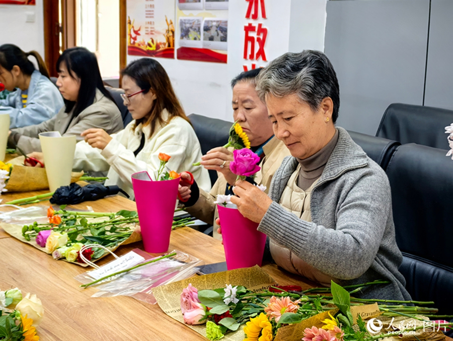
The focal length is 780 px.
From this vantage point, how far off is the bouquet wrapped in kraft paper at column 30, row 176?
The camera is 2.76 m from the bouquet wrapped in kraft paper at column 30, row 176.
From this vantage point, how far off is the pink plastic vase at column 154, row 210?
The camera is 2.13 m from the pink plastic vase at column 154, row 210.
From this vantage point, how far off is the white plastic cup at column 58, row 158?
The camera is 2.70 m from the white plastic cup at column 58, row 158.
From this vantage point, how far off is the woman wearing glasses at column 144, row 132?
The camera is 3.23 m from the woman wearing glasses at column 144, row 132.
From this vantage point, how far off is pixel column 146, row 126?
The camera is 3.21 m from pixel column 146, row 126.
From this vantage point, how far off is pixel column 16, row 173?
The camera is 2.73 m from pixel column 16, row 173.
